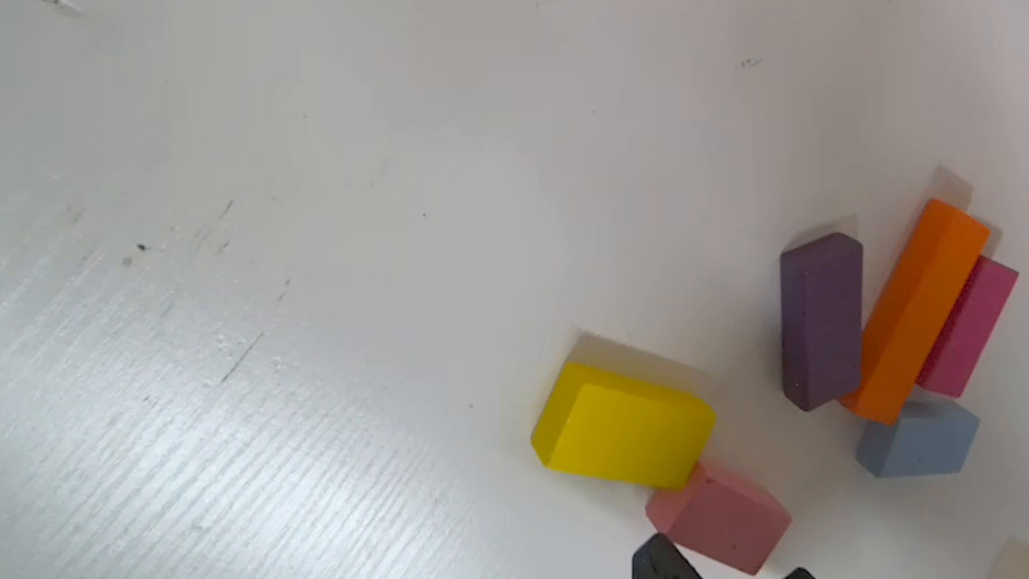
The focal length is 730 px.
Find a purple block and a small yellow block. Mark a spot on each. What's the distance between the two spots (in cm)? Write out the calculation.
Purple block: at (823, 267), depth ≈ 26.7 cm
Small yellow block: at (619, 426), depth ≈ 24.1 cm
Offset across the image ≈ 8.8 cm
Depth offset = 26.7 - 24.1 = 2.6 cm
Distance = sqrt(offset across the image^2 + depth offset^2) = sqrt(8.8^2 + 2.6^2) = 9.2 cm
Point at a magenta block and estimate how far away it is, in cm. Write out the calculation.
Position in the image: (968, 327)
Edge pixels: (937, 392), (999, 265)
Apparent span = sqrt((999 - 937)^2 + (392 - 265)^2) = 141 px
Actual span ≈ 5.8 cm
Depth = focal length * actual span / apparent span = 730 * 5.8 / 141 = 30.0 cm
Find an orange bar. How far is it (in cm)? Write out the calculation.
Position in the image: (932, 272)
Edge pixels: (859, 415), (961, 211)
Apparent span = sqrt((961 - 859)^2 + (415 - 211)^2) = 228 px
Actual span ≈ 8.8 cm
Depth = focal length * actual span / apparent span = 730 * 8.8 / 228 = 28.2 cm
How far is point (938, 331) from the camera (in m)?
0.316
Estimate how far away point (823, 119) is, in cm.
26.1
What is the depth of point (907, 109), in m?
0.279
